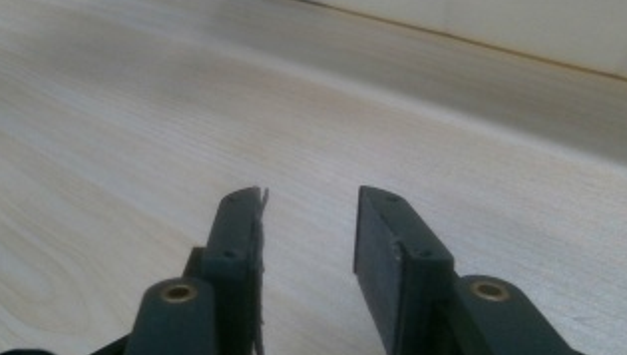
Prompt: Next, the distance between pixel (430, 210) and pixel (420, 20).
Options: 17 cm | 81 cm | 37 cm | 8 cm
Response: 8 cm

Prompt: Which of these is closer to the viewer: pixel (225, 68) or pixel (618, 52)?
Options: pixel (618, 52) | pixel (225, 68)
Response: pixel (618, 52)

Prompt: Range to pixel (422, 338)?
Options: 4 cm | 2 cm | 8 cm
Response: 8 cm

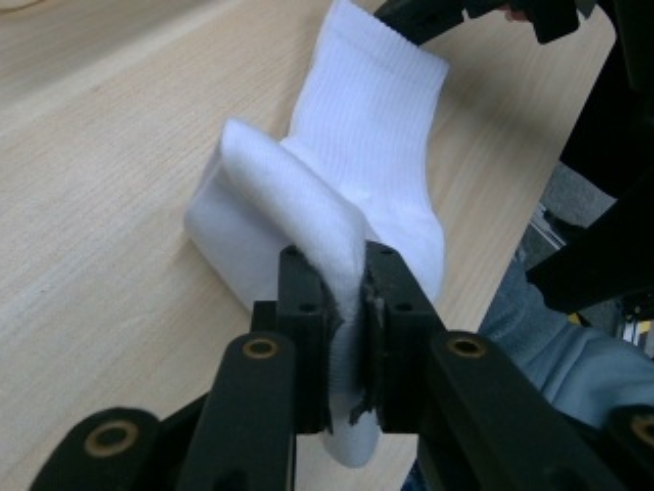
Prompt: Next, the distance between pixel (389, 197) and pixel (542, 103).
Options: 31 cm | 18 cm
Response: 18 cm

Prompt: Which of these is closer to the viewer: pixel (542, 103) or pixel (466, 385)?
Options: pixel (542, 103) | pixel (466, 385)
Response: pixel (466, 385)

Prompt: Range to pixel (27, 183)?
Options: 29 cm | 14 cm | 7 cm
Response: 14 cm

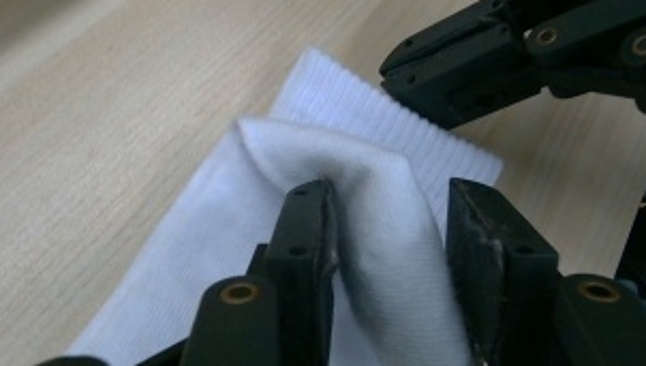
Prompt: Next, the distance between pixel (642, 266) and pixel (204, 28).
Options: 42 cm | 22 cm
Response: 42 cm

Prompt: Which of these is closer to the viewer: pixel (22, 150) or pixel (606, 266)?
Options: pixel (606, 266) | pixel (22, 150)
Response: pixel (22, 150)

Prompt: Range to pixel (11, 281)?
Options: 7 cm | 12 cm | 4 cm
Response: 12 cm

